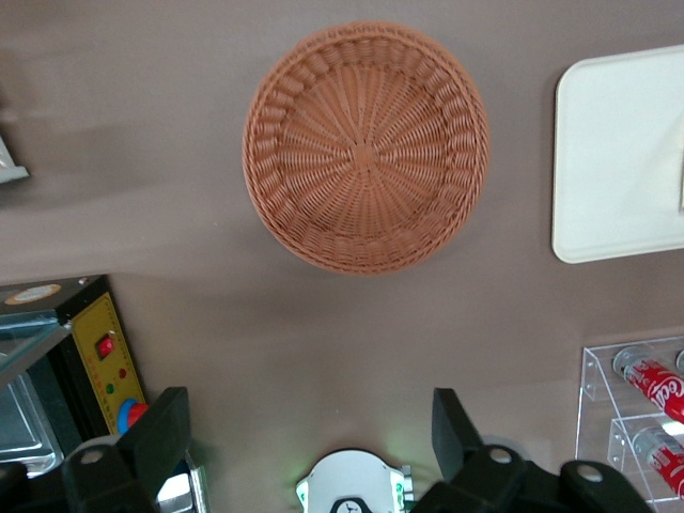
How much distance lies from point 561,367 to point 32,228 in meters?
0.813

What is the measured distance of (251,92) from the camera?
1.694 feet

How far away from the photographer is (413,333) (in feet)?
2.087

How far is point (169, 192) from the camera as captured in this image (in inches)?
21.86

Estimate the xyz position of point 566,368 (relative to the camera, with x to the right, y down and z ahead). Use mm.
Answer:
(357, 171, 663)

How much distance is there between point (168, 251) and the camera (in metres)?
0.583

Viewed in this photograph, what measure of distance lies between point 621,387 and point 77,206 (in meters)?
0.870

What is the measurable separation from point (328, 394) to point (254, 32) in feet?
1.727

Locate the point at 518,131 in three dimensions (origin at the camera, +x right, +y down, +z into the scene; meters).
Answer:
(0.228, -0.170, 0.541)

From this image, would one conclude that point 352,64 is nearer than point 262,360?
Yes

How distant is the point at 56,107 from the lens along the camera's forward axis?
517 millimetres

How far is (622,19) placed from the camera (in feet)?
1.642

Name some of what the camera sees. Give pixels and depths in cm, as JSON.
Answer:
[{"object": "tray", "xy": [620, 155], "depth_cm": 55.2}]

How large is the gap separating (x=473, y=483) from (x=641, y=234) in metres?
0.641

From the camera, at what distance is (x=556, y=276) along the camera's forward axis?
61.0cm

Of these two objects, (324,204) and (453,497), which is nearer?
(453,497)

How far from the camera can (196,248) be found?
22.93 inches

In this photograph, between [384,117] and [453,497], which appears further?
[384,117]
